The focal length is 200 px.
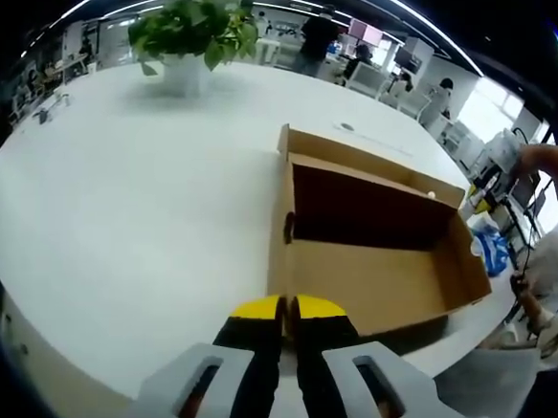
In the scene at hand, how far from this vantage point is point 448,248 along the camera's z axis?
0.804 ft

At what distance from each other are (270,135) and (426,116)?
3697 mm

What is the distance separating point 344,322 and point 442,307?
26.8 centimetres

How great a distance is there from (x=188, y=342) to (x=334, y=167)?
1.091 feet

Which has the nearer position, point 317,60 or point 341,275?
point 341,275

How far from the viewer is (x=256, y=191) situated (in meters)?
0.283

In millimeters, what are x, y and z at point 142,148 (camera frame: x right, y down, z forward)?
(-247, -106, 289)

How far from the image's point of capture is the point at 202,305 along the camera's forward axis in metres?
0.172

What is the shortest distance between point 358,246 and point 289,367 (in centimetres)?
17.7

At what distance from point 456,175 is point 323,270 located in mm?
802

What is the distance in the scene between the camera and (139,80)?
0.517 meters

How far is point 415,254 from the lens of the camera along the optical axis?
266mm

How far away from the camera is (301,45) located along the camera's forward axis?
220.7 centimetres

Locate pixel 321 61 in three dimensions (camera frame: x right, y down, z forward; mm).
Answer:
(556, -2042, 2207)

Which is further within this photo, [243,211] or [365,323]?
[243,211]

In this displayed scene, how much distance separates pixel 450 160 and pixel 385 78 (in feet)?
6.517

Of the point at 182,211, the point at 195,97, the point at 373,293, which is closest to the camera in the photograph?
the point at 373,293

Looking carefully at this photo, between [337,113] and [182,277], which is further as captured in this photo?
[337,113]

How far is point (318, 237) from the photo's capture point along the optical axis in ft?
0.819

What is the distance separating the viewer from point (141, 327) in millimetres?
138

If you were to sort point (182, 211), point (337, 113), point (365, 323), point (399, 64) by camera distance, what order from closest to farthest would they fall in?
1. point (365, 323)
2. point (182, 211)
3. point (337, 113)
4. point (399, 64)

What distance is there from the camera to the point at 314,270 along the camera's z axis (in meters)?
0.219

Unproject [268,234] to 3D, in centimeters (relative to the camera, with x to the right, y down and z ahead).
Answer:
(-1.3, 3.1, 24.1)
